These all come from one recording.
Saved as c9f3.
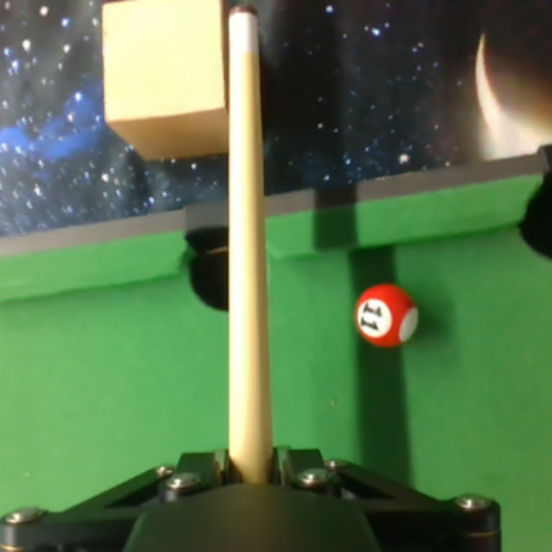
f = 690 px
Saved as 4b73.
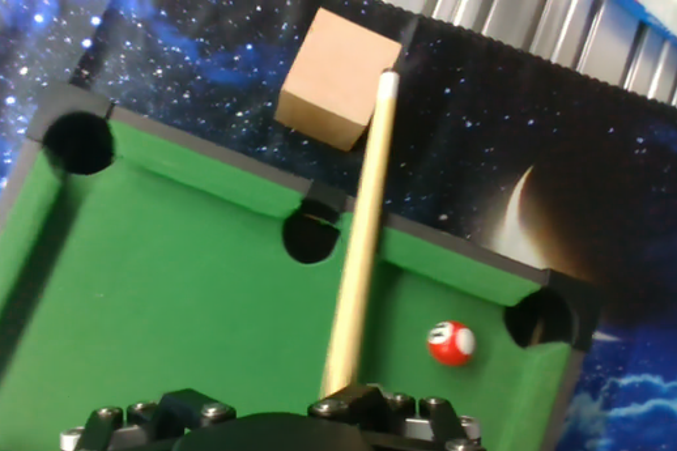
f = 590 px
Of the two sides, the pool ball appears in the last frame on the right.
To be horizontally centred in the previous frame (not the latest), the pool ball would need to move left.
